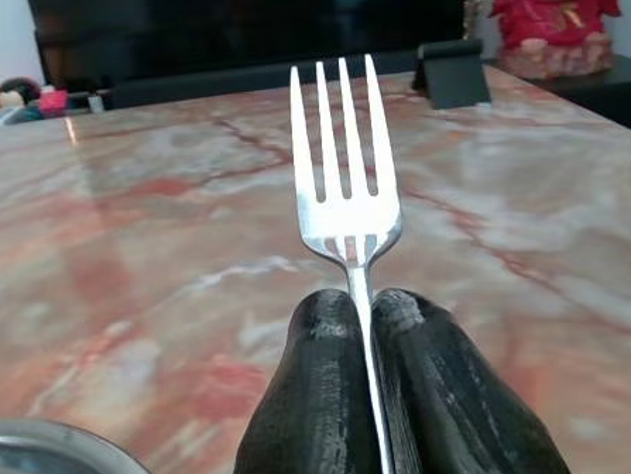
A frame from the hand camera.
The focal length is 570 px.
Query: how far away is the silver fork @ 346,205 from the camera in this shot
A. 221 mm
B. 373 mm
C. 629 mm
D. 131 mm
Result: D
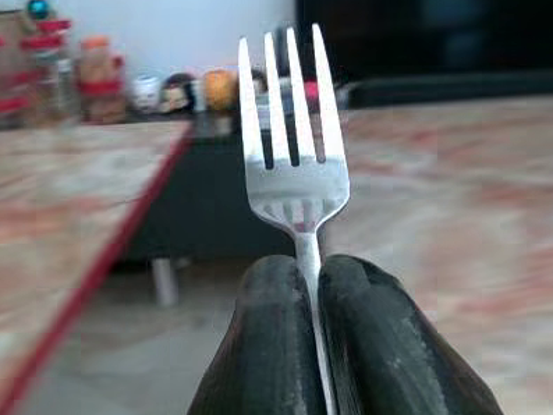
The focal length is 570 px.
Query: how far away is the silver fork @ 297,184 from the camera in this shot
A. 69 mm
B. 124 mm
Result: B
